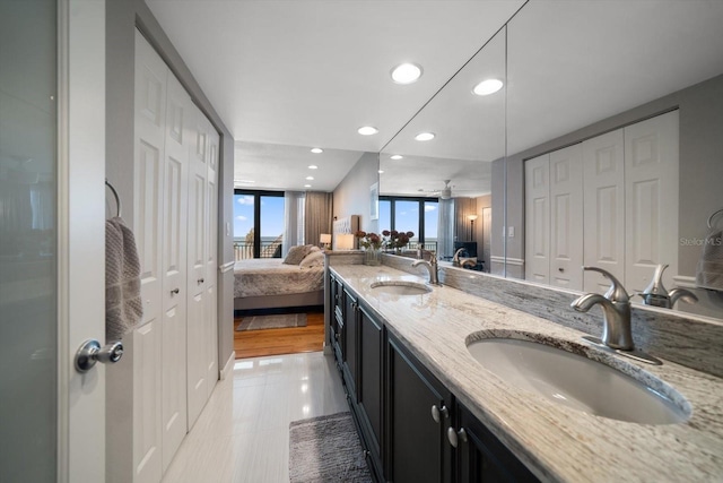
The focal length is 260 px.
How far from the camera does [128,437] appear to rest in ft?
3.33

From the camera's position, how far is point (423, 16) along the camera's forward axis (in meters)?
1.13

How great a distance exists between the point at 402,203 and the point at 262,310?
3029 millimetres

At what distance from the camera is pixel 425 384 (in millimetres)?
746

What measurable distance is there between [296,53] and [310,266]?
11.0 feet

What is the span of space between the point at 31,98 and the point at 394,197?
2.30 metres

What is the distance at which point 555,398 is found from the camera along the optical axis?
28.0 inches

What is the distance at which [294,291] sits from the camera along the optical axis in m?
4.05

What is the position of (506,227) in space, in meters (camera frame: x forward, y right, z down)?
(1.28, 0.73, -0.07)

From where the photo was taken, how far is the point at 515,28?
3.76ft

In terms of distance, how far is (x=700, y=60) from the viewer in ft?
2.06

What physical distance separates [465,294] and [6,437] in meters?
1.55

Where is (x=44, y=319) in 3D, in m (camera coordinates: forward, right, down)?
(0.53, -0.65, 0.16)

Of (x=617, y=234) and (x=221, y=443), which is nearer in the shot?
(x=617, y=234)

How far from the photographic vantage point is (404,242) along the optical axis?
2.41 meters

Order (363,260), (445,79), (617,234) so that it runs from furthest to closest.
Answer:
(363,260) > (445,79) > (617,234)

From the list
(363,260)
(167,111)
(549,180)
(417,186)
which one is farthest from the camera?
(363,260)

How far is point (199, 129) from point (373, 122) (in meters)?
1.33

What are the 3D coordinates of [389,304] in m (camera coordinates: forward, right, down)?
(1.23, 0.13, 0.30)

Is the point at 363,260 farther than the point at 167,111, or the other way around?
the point at 363,260

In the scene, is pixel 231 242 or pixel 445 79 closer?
pixel 445 79

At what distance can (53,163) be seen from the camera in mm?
542

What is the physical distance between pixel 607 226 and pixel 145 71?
1.91 metres
